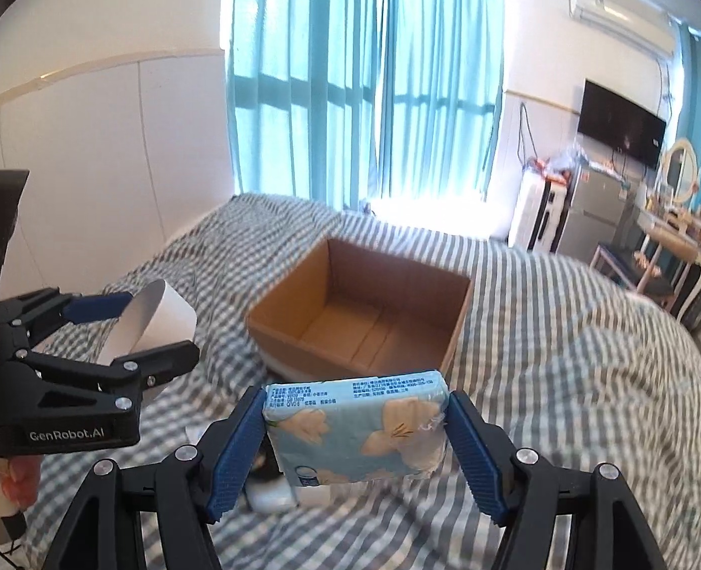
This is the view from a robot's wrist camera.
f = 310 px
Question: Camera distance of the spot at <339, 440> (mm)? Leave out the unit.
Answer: 106

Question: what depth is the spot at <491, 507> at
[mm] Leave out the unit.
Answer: 58

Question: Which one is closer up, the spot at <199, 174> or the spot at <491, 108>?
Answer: spot at <199, 174>

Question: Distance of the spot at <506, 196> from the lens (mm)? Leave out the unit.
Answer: 2242

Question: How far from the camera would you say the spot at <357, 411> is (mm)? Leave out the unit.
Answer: 104

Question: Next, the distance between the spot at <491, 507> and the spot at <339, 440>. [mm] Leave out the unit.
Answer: 63

